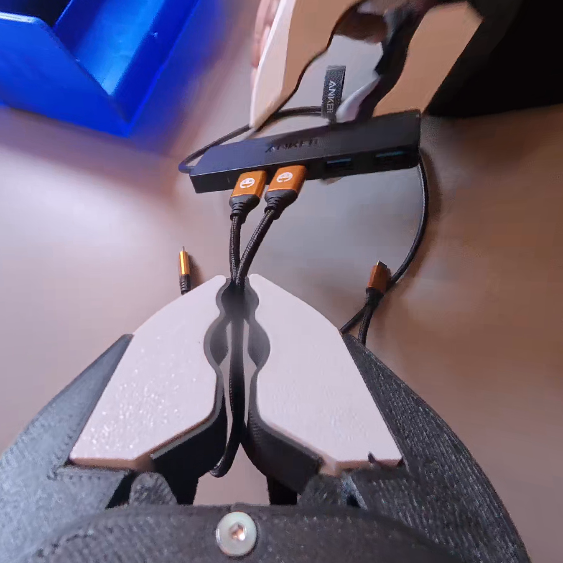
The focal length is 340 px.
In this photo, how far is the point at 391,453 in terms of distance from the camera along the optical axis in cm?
6.7

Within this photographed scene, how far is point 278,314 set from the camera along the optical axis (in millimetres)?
104

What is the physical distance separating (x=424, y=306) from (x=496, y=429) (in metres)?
0.079

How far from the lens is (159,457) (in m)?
0.059

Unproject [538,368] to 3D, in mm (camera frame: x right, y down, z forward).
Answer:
(146, 52, 215)

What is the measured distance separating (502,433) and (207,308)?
0.194 metres

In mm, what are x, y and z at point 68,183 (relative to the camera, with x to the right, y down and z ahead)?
(-179, -81, 264)

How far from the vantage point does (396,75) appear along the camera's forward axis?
6.90 inches

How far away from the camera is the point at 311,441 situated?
67 millimetres

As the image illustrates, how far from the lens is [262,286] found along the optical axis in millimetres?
118

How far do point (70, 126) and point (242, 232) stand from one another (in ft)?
0.626

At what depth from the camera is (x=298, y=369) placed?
8.4 cm

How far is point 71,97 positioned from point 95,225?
0.303ft

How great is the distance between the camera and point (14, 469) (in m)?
0.053

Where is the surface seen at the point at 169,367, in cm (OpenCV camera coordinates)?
(-2.9, 2.2, 8.0)

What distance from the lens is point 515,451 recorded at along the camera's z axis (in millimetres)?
200
